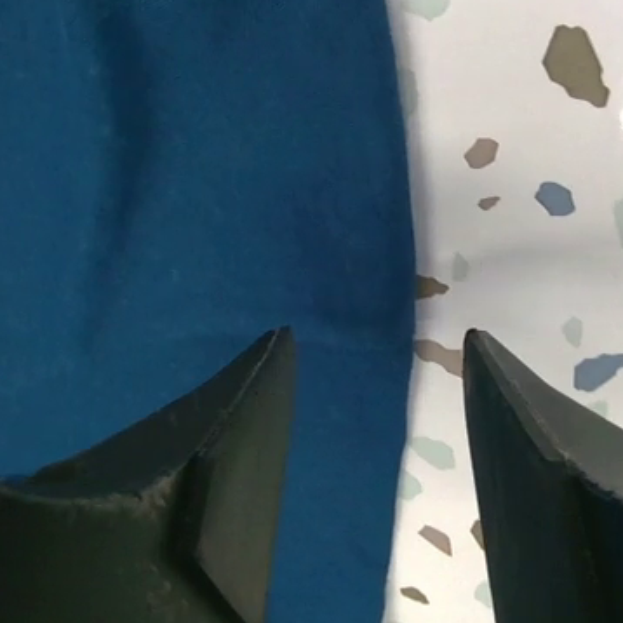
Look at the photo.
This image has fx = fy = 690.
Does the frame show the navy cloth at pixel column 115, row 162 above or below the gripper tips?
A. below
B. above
B

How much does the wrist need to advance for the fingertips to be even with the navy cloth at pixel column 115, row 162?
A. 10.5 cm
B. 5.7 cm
B

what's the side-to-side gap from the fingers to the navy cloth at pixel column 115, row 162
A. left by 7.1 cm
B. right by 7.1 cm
A

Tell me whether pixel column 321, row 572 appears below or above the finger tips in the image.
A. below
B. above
A

